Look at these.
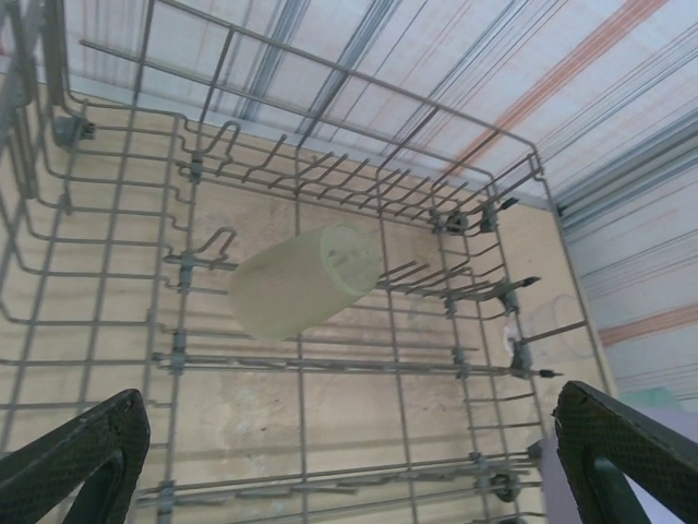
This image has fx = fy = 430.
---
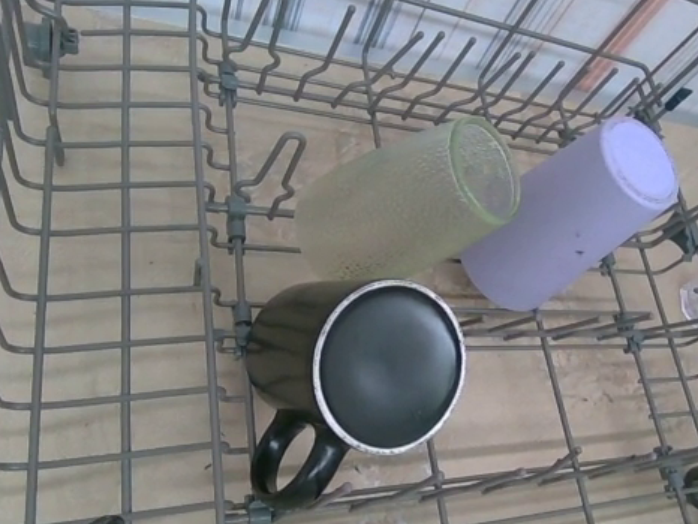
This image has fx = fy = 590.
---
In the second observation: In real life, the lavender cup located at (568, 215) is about 14.3 cm long.
